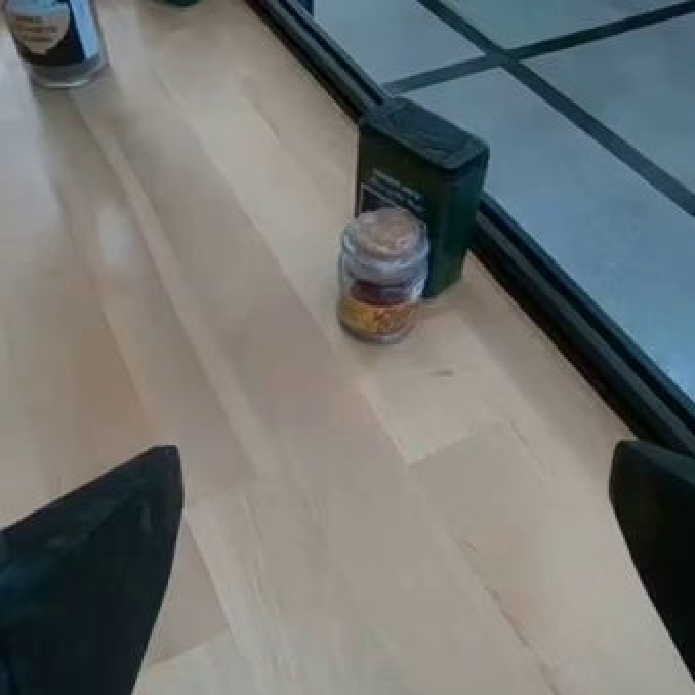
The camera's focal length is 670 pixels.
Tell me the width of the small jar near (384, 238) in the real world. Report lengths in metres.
0.039 m, roughly.
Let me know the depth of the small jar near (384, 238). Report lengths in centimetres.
Somewhere near 29.2 cm.
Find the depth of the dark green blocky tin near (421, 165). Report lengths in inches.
Estimated at 11.5 in.
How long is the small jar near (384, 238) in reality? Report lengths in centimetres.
It's 6.3 cm long.
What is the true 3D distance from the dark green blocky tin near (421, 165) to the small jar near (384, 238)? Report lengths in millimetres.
Roughly 37 mm in a straight line.
